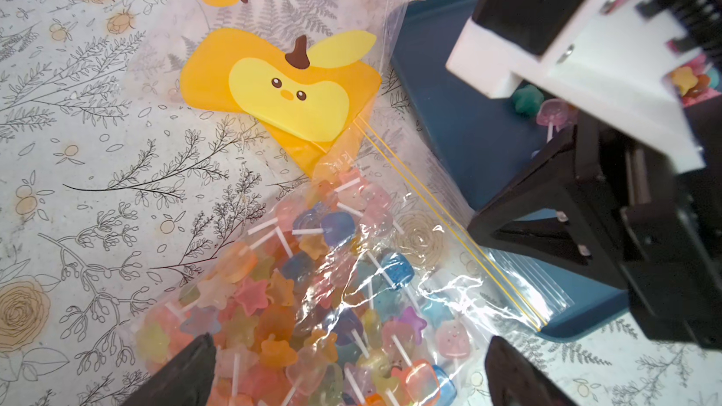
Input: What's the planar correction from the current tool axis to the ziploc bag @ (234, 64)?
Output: 0.078 m to the left and 0.066 m up
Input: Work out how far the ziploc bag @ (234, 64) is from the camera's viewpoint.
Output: 0.191 m
